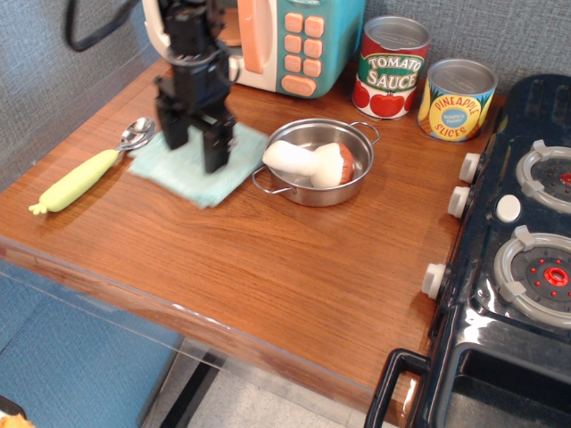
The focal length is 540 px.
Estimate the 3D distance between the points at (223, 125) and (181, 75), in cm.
5.5
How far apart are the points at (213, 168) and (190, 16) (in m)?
0.138
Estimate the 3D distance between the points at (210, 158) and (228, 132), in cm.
3.3
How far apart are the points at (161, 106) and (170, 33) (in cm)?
8.3
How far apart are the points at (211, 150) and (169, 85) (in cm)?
7.8
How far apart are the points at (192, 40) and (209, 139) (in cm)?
8.6
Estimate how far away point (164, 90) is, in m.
0.503
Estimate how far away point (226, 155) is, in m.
0.519
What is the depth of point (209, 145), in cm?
48.9
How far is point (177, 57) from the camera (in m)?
0.453
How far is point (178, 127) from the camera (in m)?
0.537
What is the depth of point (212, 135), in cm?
47.9
